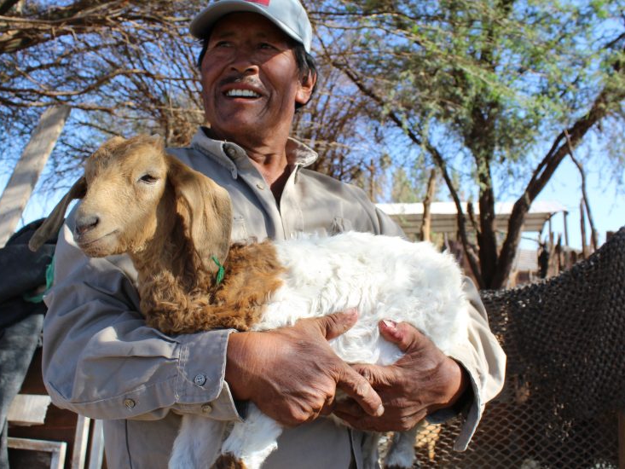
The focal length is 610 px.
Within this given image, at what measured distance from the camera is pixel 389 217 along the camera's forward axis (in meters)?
2.89

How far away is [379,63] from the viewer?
9.21m

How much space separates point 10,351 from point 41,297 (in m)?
0.37

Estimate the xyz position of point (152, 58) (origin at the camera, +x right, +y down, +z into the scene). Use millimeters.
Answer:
(-2213, -2429, 8403)

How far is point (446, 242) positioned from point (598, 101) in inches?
235

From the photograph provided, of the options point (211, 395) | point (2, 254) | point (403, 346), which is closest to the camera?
point (211, 395)

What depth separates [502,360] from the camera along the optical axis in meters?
2.37

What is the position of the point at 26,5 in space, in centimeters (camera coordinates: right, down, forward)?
(-389, -311, 824)

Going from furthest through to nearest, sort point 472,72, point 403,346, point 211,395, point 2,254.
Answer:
point 472,72, point 2,254, point 403,346, point 211,395

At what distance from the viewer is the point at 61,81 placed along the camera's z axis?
8.93m

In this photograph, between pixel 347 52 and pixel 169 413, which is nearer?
pixel 169 413

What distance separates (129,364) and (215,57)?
1.37 metres

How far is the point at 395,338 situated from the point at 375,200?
1028 centimetres

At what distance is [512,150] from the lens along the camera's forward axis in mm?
9866

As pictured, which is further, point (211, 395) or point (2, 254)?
point (2, 254)

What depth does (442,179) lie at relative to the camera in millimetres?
12404

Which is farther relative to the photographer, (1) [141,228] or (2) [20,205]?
(2) [20,205]

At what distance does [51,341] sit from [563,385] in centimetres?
274

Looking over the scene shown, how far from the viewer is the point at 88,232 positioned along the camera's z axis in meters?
1.81

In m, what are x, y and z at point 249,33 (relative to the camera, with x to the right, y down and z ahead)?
(-0.27, -0.84, 2.56)

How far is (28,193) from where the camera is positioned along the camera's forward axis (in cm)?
444

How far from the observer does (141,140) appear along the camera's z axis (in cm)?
208

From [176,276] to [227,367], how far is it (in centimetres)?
41
